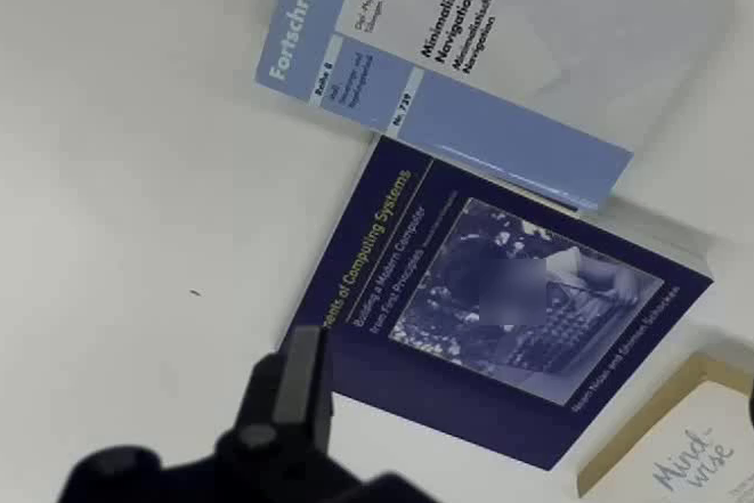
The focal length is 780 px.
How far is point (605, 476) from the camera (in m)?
0.591
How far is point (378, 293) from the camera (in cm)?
51.9
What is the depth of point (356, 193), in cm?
48.0
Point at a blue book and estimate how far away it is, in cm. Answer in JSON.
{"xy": [495, 310], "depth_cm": 52.0}
